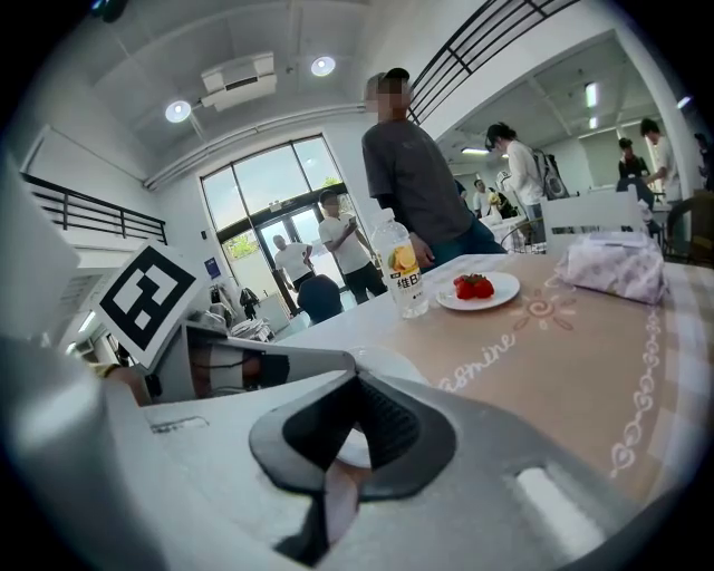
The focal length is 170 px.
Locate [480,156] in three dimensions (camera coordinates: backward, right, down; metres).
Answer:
(-3.375, 3.359, -3.597)

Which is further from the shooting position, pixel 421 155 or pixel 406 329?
pixel 421 155

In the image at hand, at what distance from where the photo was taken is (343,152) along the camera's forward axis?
11.854 feet

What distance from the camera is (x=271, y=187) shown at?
136.19 inches

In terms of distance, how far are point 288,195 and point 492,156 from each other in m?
5.661

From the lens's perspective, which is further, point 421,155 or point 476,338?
point 421,155

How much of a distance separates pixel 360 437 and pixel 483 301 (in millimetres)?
250

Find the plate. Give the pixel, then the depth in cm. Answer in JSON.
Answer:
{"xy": [385, 363], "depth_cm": 19.7}

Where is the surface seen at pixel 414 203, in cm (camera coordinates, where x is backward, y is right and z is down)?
(-67.7, 24.3, -36.3)

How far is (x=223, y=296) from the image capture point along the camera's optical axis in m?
2.985

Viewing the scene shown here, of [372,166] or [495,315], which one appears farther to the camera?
[372,166]

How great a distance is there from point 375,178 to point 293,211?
12.042 feet

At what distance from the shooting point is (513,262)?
31.0cm

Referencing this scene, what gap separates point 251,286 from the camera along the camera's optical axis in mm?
3576

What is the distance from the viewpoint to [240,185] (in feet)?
10.600

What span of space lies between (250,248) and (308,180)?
2168 mm

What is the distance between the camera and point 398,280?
27.1 cm

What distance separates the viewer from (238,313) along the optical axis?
10.573 ft
